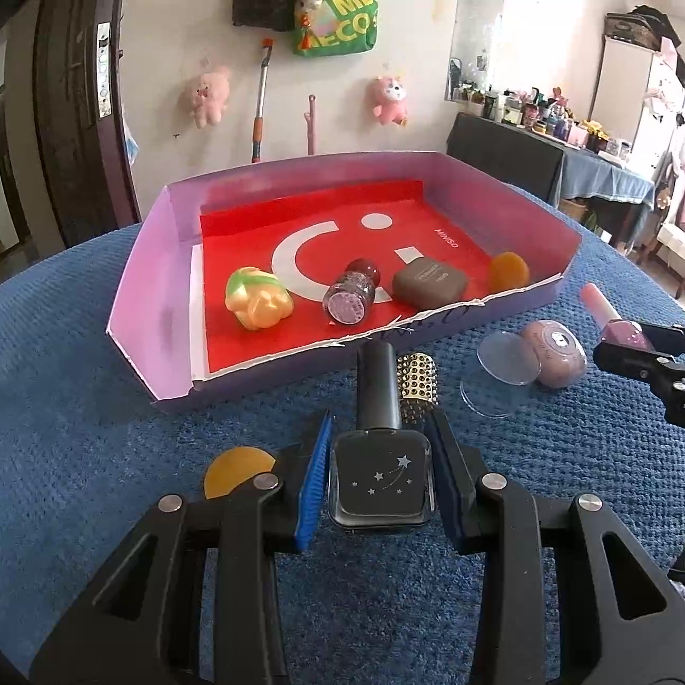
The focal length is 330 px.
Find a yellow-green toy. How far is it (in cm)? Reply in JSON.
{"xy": [257, 301], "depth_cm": 18.5}
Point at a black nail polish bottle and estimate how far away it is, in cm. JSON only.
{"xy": [381, 475], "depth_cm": 9.6}
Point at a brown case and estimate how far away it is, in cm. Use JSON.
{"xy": [428, 285], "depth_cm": 22.8}
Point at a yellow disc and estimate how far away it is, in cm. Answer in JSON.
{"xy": [238, 469], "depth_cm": 12.6}
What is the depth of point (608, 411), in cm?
17.9
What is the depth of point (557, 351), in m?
0.185
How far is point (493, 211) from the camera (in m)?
0.299
